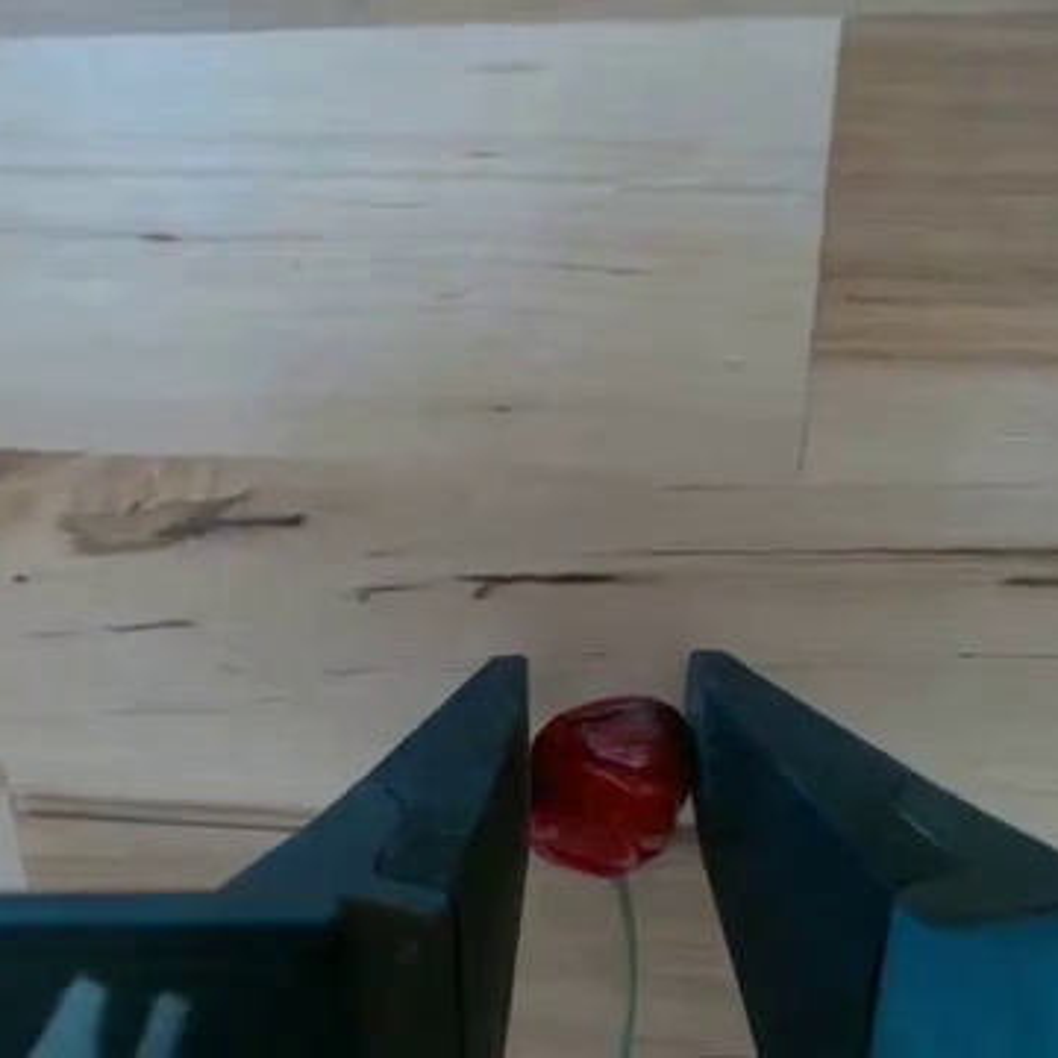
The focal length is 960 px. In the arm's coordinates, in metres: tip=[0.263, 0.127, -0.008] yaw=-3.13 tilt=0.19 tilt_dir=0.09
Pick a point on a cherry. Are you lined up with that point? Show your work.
Cherry: pixel (606, 780)
Where the gripper would land: (629, 696)
Gap right in the image ≈ -0.001 m
Gap up in the image ≈ -0.004 m
Image right, in the arm's axes = (cos(yaw), sin(yaw)) = (cos(-3.13), sin(-3.13)) = (-1.000, -0.012)
Image up, in the arm's axes = (-sin(yaw), cos(yaw)) = (0.012, -1.000)
Move = gap right × image right + gap up × image up = -0.001 × (-1.000, -0.012) + (-0.004) × (0.012, -1.000) = (0.001, 0.004) m
Goal = tip + move = (0.263, 0.127) + (0.001, 0.004) = (0.264, 0.131) m
Distance to move = √(0.001² + 0.004²) = 0.004 m
Lined up (within 0.02 m)? 0.004 < 0.02, so yes
